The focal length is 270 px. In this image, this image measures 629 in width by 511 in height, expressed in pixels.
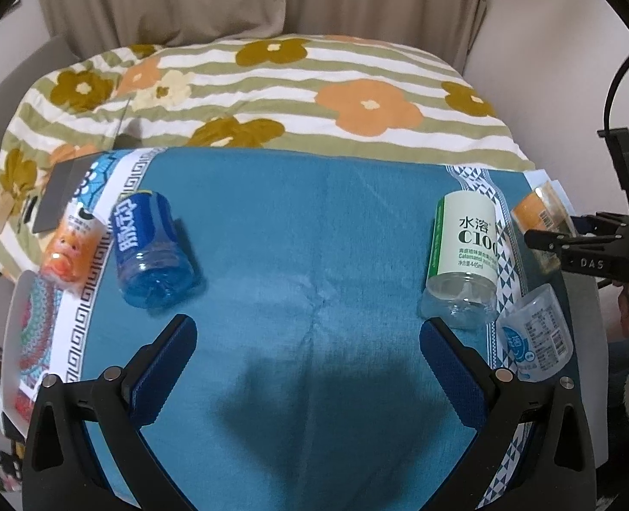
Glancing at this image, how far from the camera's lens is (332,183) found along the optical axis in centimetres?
26.7

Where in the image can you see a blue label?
(535, 335)

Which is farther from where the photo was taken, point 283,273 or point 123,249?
point 283,273

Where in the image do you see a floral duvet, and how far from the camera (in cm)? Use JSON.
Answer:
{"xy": [268, 95], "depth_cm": 61.6}

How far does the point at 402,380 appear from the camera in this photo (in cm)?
18.8

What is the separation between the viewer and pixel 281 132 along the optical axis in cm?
55.6

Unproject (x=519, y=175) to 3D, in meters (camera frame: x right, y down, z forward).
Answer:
(0.310, -0.116, 0.295)

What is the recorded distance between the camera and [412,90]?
65.6 cm

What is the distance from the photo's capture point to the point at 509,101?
26.96 inches

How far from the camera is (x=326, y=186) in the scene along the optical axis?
0.265 metres

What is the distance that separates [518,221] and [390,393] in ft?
0.661

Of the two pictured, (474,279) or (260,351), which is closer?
(474,279)

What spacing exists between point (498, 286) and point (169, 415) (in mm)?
328

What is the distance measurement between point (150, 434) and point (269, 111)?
67.8 centimetres

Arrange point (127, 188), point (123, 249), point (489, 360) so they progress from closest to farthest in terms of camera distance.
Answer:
1. point (123, 249)
2. point (489, 360)
3. point (127, 188)

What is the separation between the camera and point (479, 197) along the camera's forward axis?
0.192 metres

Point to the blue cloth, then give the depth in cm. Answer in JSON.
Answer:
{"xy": [302, 237], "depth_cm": 23.9}

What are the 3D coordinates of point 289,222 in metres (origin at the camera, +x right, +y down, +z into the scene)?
(-0.023, -0.031, 0.246)

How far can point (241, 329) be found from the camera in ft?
0.665

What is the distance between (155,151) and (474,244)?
0.384 m

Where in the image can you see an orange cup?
[70,249]

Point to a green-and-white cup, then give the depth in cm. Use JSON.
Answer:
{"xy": [466, 254], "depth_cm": 17.2}

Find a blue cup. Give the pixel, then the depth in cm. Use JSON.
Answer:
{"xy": [152, 254], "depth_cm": 16.6}
